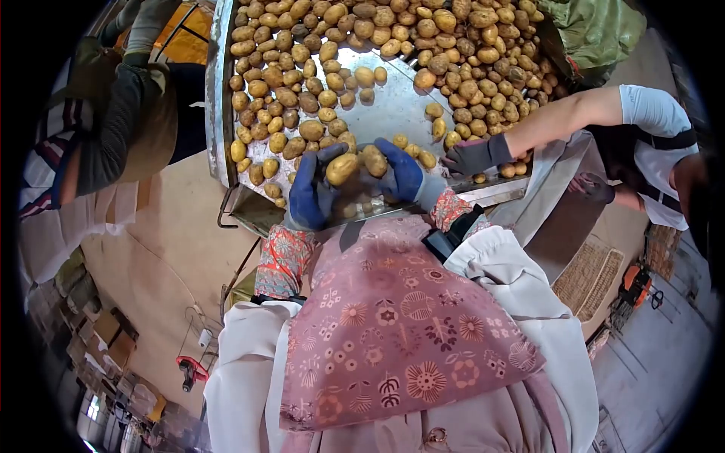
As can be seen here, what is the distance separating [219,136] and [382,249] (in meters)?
0.421

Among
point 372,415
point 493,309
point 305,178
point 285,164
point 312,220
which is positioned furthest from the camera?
point 285,164

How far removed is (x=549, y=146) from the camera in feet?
1.486

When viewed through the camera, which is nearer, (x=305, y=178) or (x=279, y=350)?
(x=279, y=350)

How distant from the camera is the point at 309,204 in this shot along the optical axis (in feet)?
1.130

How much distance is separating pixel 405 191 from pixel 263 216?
52.9 cm

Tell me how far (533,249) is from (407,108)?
61.7cm

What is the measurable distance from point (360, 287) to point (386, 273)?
3.4 cm

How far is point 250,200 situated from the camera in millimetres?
711

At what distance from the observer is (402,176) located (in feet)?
1.263

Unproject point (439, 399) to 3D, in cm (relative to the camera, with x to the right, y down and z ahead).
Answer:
(4.8, 11.4, 13.2)

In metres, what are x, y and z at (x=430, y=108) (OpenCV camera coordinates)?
(0.126, -0.290, 0.440)

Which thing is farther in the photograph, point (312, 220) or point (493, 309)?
point (312, 220)

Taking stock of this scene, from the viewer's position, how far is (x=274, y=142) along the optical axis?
17.04 inches

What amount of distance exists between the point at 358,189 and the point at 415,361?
0.426 m

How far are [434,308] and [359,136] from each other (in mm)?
421

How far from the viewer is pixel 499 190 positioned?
516 mm

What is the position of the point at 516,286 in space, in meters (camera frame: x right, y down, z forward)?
(0.189, 0.061, 0.260)

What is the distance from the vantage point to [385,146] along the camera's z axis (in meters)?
0.388

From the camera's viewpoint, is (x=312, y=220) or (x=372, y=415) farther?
(x=312, y=220)

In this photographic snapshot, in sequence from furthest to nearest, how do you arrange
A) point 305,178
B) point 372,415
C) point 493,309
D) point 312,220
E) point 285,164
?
1. point 285,164
2. point 312,220
3. point 305,178
4. point 493,309
5. point 372,415

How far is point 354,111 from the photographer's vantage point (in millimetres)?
455

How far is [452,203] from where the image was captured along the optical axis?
37.2 cm
